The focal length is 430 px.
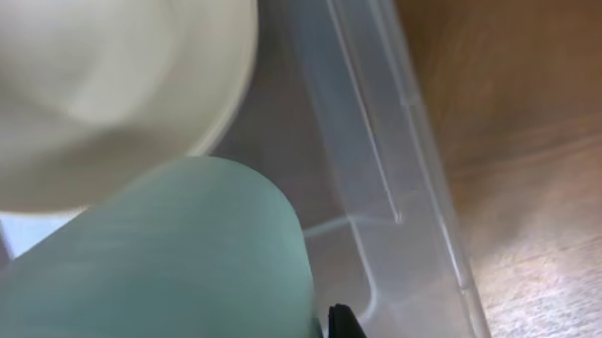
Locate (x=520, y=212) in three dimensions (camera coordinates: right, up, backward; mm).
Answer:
(169, -33, -324)

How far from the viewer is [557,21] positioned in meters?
0.33

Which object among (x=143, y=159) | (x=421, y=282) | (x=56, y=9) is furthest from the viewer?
(x=421, y=282)

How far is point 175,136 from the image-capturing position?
254 mm

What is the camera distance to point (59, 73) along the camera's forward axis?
28.3cm

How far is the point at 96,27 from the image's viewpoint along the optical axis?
11.17 inches

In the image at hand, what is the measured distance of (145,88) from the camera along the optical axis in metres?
0.29

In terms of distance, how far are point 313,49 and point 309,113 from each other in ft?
0.15

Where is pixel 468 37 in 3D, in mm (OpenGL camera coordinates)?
(126, 98, -319)

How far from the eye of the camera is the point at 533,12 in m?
0.33

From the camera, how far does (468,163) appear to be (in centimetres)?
31.9

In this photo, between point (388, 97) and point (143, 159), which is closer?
point (143, 159)

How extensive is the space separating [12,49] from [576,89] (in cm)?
39.7

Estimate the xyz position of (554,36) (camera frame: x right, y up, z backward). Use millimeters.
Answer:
(198, 104, -327)

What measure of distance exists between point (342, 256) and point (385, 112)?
0.355ft

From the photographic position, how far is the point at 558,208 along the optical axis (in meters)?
0.33

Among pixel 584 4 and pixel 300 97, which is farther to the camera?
pixel 584 4

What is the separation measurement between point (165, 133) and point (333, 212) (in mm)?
124

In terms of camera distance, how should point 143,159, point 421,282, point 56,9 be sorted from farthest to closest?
point 421,282, point 56,9, point 143,159

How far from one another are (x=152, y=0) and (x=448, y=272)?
10.93 inches

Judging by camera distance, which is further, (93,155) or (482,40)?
(482,40)

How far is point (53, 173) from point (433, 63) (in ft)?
0.84

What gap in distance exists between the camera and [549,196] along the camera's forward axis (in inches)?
12.86
